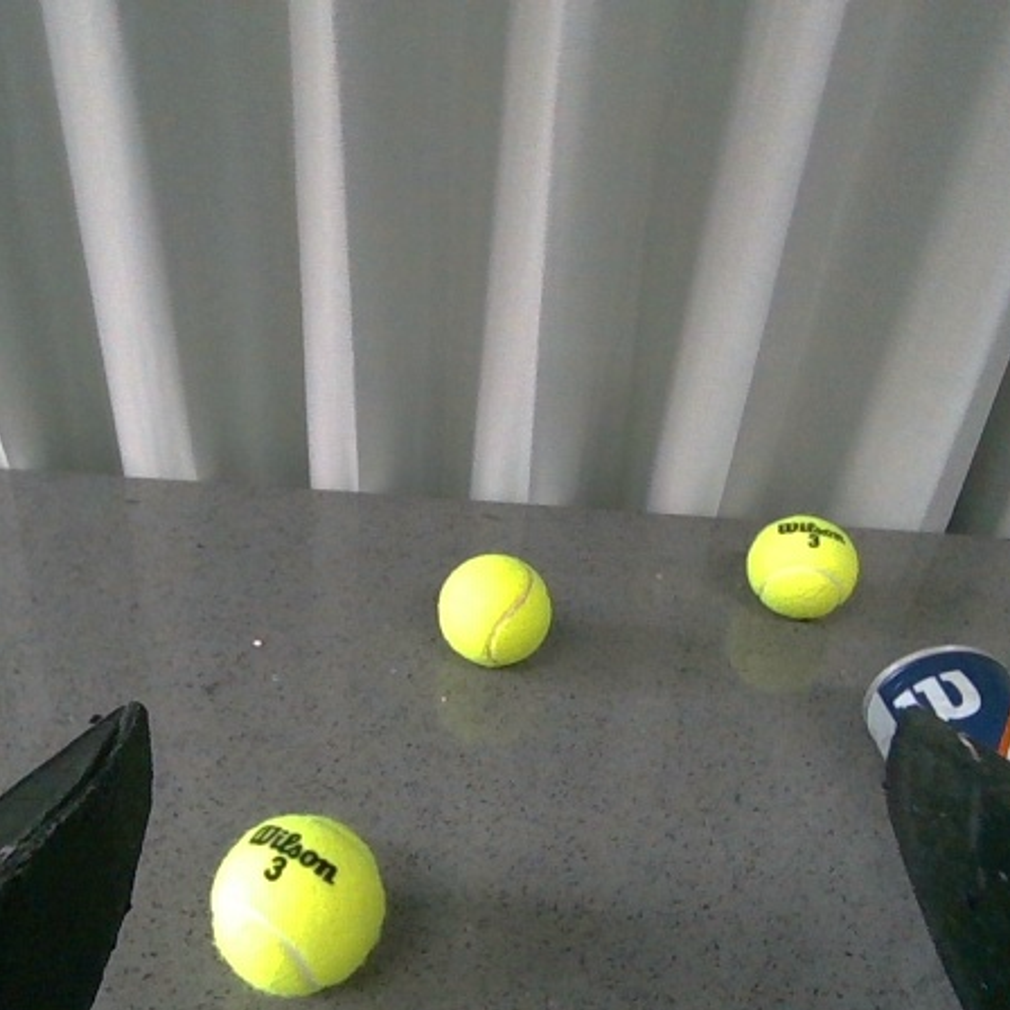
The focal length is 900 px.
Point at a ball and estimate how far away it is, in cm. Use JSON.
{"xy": [296, 907], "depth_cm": 32.7}
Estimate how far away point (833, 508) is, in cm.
73.5
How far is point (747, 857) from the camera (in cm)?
42.5
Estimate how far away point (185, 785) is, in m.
0.448
